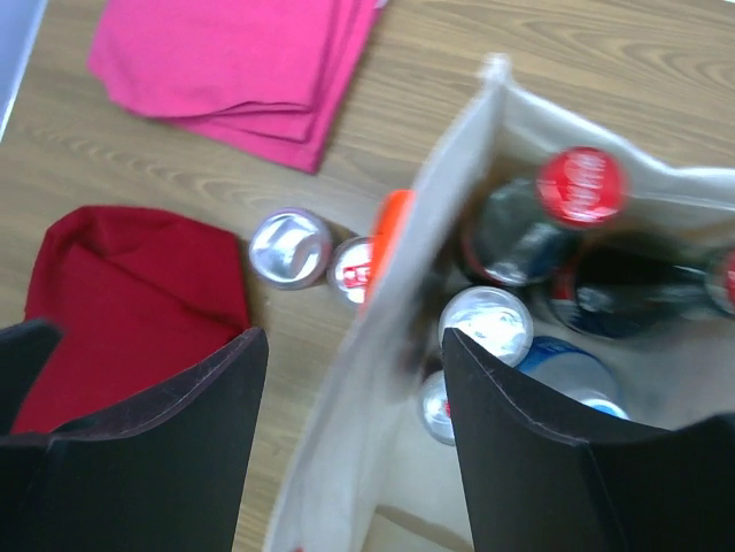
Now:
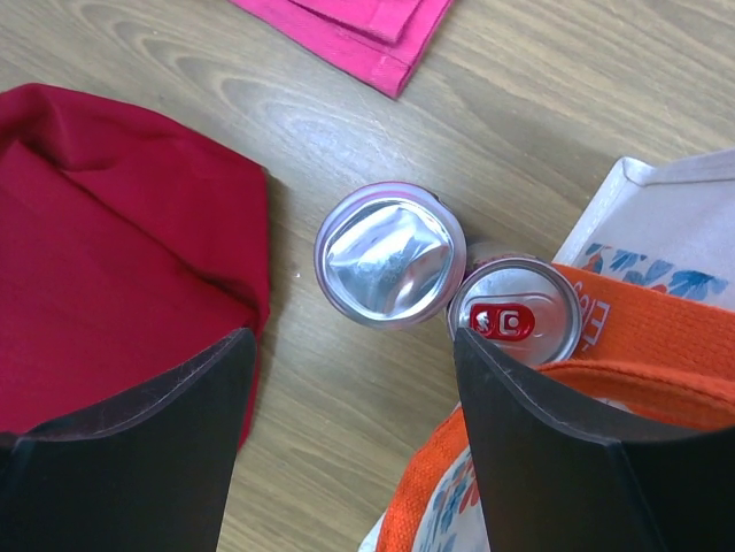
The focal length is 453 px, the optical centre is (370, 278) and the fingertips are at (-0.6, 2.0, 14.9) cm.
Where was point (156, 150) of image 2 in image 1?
[164, 233]
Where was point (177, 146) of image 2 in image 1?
[176, 228]
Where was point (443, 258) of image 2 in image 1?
[314, 241]
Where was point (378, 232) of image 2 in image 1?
[279, 232]
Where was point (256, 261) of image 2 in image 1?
[236, 293]
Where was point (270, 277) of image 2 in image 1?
[248, 306]
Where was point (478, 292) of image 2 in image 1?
[344, 261]
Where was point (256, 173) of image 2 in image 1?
[229, 236]
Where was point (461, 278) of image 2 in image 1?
[330, 253]
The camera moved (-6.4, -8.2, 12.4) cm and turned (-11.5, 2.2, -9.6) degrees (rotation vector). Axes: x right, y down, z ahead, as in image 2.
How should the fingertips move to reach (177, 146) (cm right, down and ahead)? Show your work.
In image 1: (176, 228)
Lens distortion: small
Without the rotation = (176, 228) rotated by (11.5, -2.2, 9.6) degrees = (164, 95)
Disparity in y = 95 − 146 = -51 px
Pixels from centre = 95 − 278 = -183 px
Depth = (focal length × move down − pixels from centre × move ahead) ÷ disparity = (453 × (-8.2) − (-183) × 12.4) ÷ (-51) = (-3714.6 − (-2269.2)) ÷ (-51) = -1445.4 ÷ (-51) = 28.3 cm
Right of the camera ≈ -12.2 cm
Down from the camera ≈ -8.3 cm
From the fingertips = (right, down, depth) − fingertips = (-12.2, -8.3, 28.3) − (-0.6, 2.0, 14.9) = (-11.6, -10.3, 13.4) cm
If I closed now, would that point be between the fingertips? no
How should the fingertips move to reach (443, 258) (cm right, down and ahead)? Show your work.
In image 1: (314, 241)
Lens distortion: small
Without the rotation = (314, 241) rotated by (11.5, -2.2, 9.6) degrees = (309, 136)
Disparity in x = 309 − 443 = -134 px
Pixels from centre = 309 − 370 = -61 px
Depth = (focal length × move right − pixels from centre × move ahead) ÷ disparity = (453 × (-6.4) − (-61) × 12.4) ÷ (-134) = (-2899.2 − (-756.4)) ÷ (-134) = -2142.8 ÷ (-134) = 16.0 cm
Right of the camera = (x − centre x) × depth ÷ focal length = (443 − 370) × 16.0 ÷ 453 = 2.6 cm
Down from the camera = (y − centre y) × depth ÷ focal length = (258 − 278) × 16.0 ÷ 453 = -0.7 cm
From the fingertips = (right, down, depth) − fingertips = (2.6, -0.7, 16.0) − (-0.6, 2.0, 14.9) = (3.2, -2.7, 1.1) cm
If I closed now, would that point be between the fingertips? no
